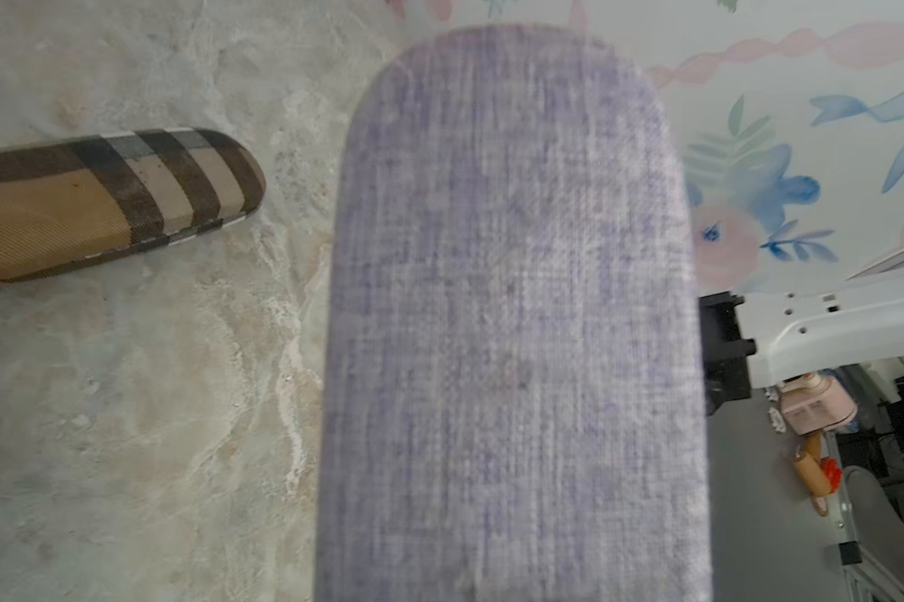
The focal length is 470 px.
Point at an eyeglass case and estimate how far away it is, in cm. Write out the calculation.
Position in the image: (507, 371)
Opposite edges: (325, 380), (703, 380)
Apparent size = 703 − 325 = 378 px
True size ≈ 5.6 cm
Distance from the camera = focal length × true size / apparent size = 470 × 5.6 / 378 = 7.0 cm
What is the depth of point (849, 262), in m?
0.662
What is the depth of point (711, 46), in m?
0.541
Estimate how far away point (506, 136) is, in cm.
6.9
